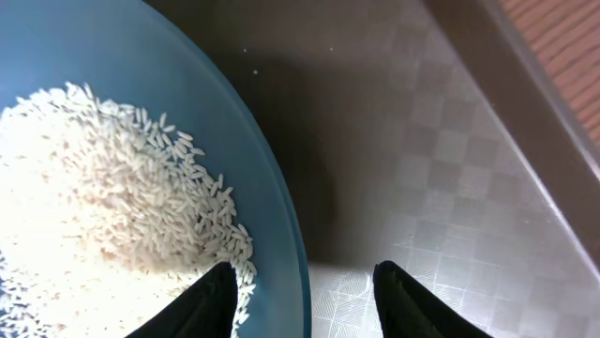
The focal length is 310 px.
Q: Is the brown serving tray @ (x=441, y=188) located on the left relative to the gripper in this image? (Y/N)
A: N
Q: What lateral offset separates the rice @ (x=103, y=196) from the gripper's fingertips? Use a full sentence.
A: The side offset from the fingertips to the rice @ (x=103, y=196) works out to 3 inches left.
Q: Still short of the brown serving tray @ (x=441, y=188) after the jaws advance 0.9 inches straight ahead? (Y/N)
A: Y
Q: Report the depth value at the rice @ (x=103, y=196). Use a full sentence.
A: In camera coordinates, the rice @ (x=103, y=196) has a depth of 5 inches.
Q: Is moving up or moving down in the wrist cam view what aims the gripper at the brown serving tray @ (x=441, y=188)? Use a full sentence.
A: From the wrist cam's viewpoint, getting the tool on the brown serving tray @ (x=441, y=188) means going up.
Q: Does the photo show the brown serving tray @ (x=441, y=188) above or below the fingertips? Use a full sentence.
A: In the photo, the brown serving tray @ (x=441, y=188) is above the fingertips.
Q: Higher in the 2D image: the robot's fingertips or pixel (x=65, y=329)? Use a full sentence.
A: In the 2D image, the robot's fingertips appear higher than pixel (x=65, y=329).
